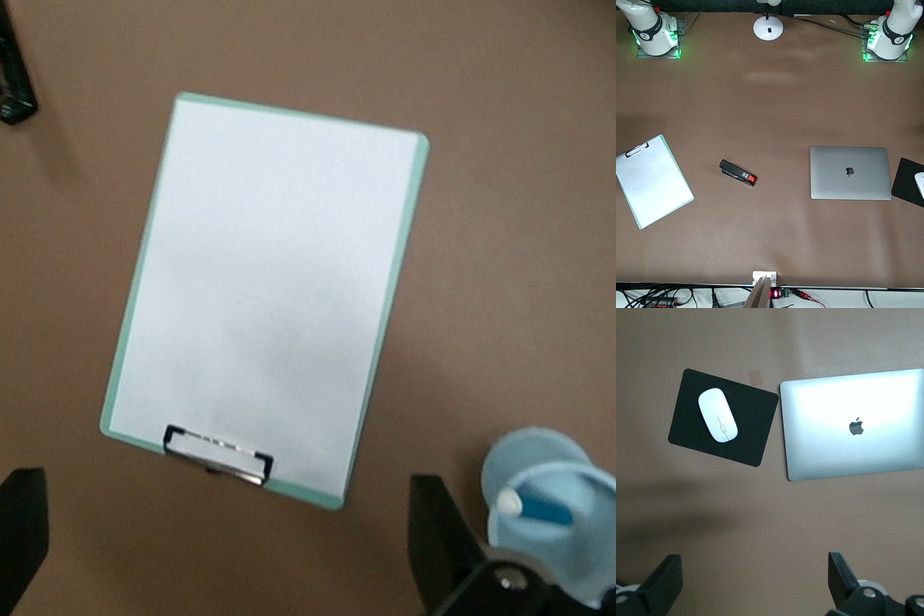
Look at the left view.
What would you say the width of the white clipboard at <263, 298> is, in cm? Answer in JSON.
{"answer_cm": 22.3}
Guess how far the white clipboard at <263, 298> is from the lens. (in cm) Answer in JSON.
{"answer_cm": 51.6}
